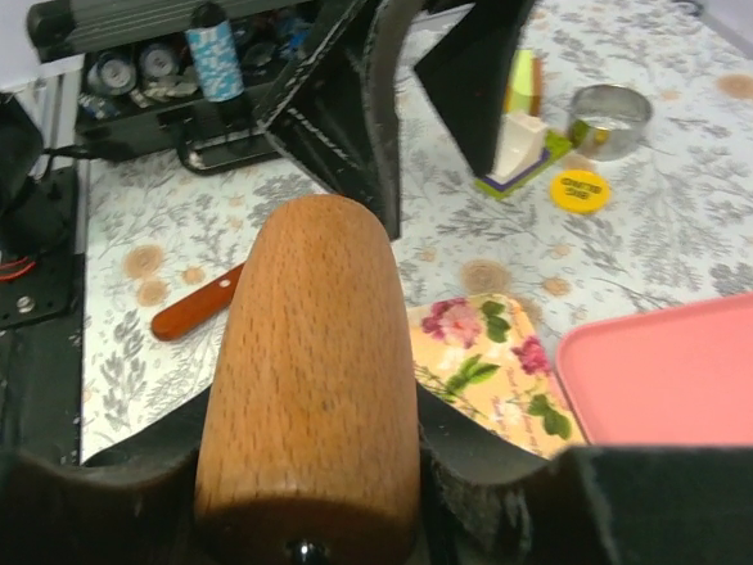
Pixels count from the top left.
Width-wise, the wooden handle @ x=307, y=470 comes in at 1.2 inches.
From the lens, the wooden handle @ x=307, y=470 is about 2.6 inches away.
